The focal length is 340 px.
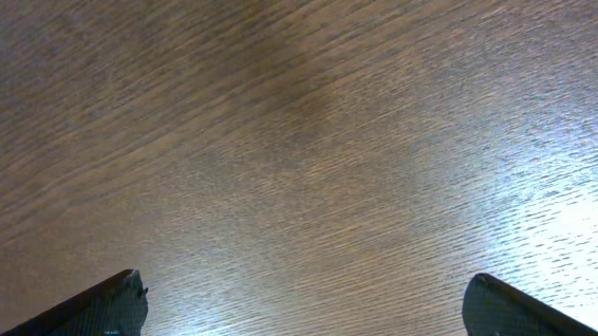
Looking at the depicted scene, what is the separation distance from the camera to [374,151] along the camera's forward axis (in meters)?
0.153

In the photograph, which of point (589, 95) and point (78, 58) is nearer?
point (589, 95)

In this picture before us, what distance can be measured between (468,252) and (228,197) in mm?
120

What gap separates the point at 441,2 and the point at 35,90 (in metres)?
0.191

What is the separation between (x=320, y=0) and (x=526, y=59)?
8.5 cm

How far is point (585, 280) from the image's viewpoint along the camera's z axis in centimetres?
15.9

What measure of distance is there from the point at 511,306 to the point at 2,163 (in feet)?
0.783

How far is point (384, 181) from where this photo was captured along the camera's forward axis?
157mm

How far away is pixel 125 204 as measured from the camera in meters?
0.184

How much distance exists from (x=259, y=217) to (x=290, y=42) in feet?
0.277

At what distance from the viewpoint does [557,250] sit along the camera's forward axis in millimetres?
156

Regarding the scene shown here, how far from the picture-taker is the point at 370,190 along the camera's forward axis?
160mm

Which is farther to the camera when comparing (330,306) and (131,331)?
(330,306)

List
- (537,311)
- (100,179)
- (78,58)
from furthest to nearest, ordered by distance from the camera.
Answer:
(100,179), (78,58), (537,311)

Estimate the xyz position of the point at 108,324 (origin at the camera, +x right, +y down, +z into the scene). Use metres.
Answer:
(-0.044, 0.036, 0.079)

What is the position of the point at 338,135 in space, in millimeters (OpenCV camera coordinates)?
(18, -14, 153)

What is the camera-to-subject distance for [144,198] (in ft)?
0.593

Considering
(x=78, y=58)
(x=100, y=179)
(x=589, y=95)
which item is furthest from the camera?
(x=100, y=179)

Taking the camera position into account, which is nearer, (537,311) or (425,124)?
(537,311)

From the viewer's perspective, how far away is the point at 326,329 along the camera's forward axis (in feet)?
0.627

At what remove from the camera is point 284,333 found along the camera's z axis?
19.7 centimetres

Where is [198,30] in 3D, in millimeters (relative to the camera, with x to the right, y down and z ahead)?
(-43, -60, 147)

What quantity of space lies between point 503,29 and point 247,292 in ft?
0.571
